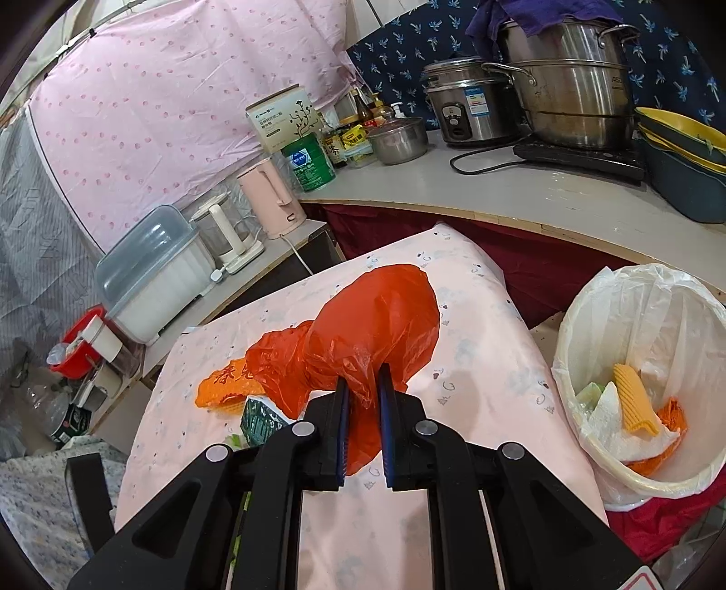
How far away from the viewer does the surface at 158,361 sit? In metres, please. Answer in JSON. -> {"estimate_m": 0.602}
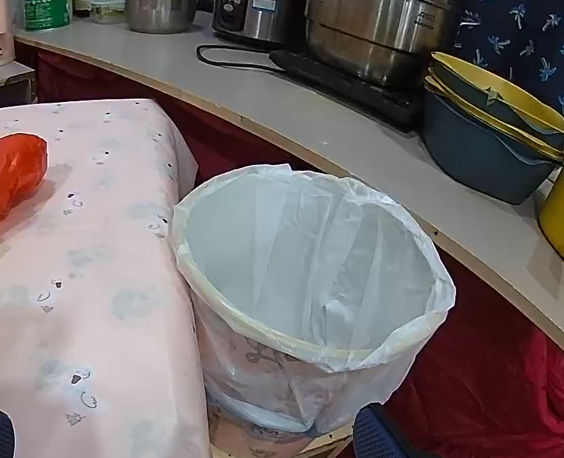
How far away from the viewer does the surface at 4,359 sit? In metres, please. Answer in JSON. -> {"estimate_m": 0.221}
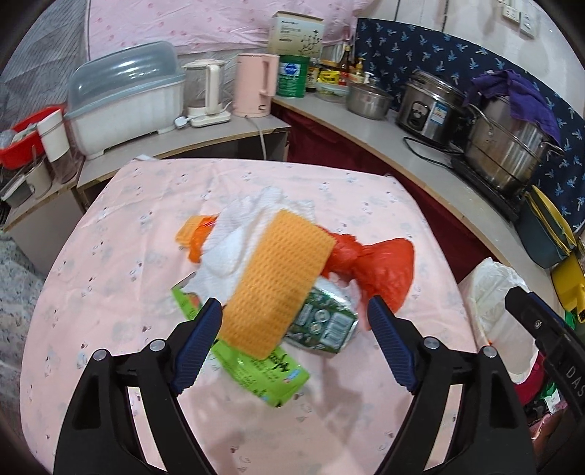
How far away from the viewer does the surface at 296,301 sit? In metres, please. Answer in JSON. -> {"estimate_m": 0.199}
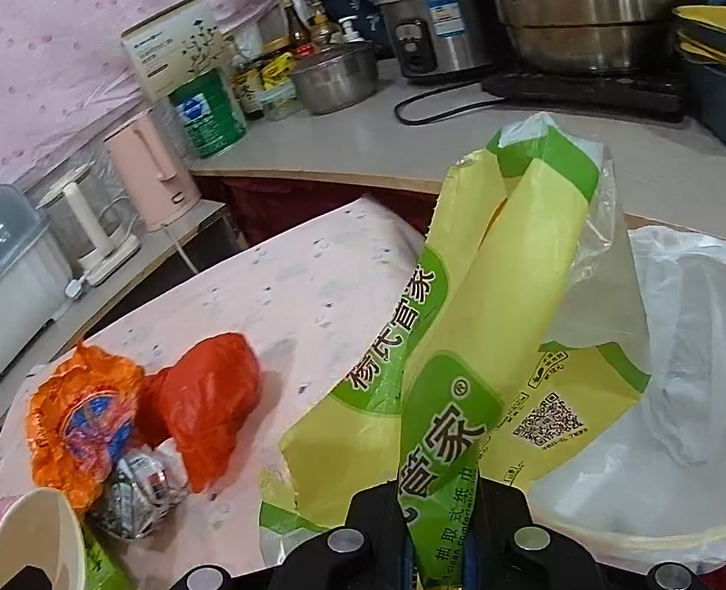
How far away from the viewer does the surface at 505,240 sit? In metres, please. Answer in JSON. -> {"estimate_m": 0.074}
